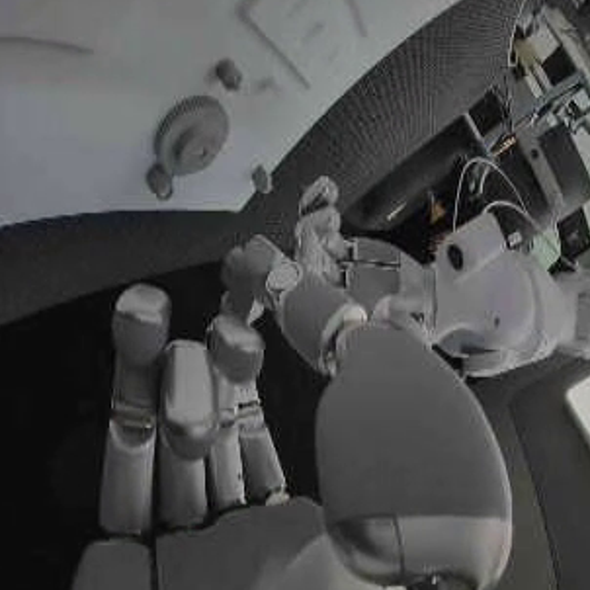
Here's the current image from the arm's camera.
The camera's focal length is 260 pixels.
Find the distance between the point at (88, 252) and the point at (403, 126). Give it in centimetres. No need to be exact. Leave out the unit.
51

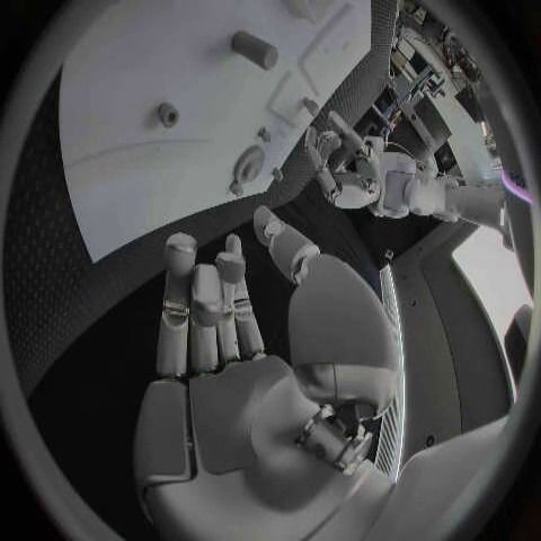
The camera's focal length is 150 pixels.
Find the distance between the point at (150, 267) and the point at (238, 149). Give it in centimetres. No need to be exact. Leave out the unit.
21

